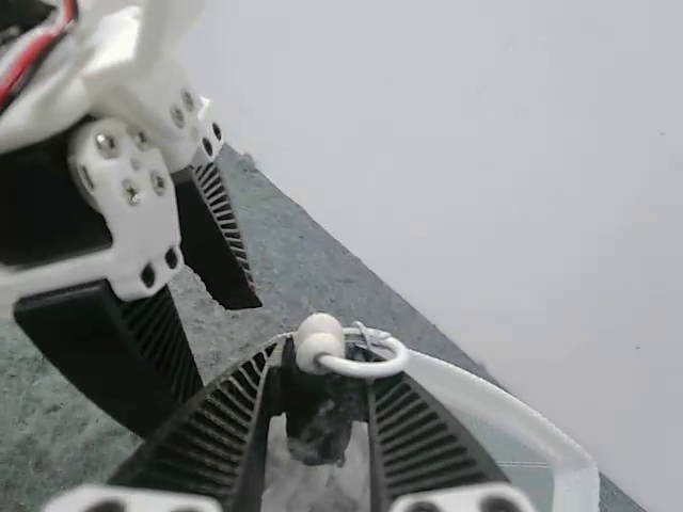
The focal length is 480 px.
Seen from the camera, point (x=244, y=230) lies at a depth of 0.518 m.
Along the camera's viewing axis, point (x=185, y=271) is 0.425 m out.
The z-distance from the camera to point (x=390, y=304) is 0.545 m.
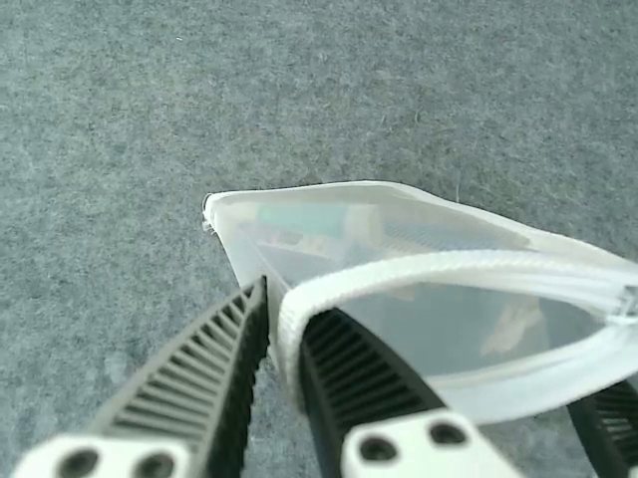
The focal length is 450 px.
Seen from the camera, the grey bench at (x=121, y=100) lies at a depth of 0.301 m.
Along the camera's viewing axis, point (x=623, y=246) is 0.318 m out.
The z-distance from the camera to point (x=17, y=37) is 0.302 m.
